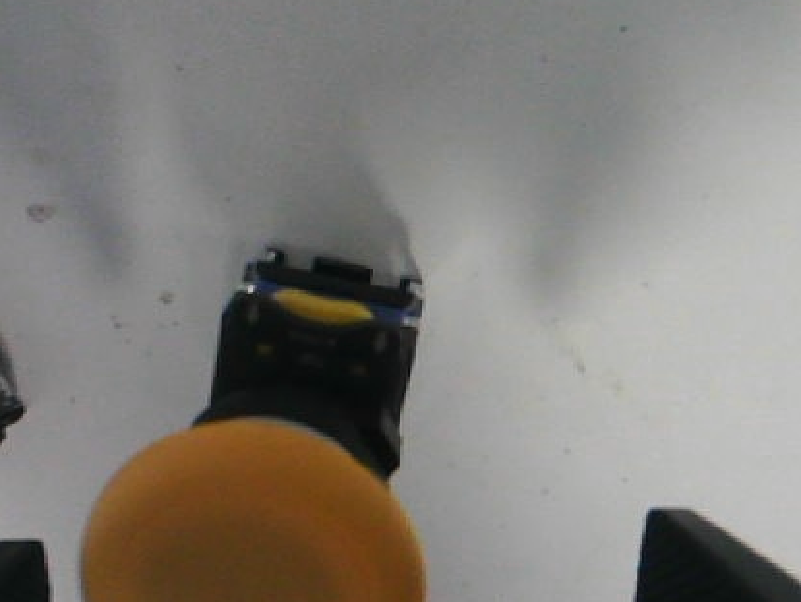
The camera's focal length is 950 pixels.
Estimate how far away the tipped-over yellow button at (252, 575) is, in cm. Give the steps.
True size ~ 3.8 cm
Edges: (84, 575), (422, 575)
Size in pixels = 422 - 84 = 338 px
Distance from the camera = focal length * true size / size in pixels = 950 * 3.8 / 338 = 10.7 cm
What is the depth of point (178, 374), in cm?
18.7
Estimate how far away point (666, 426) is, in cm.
18.0
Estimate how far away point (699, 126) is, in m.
0.163
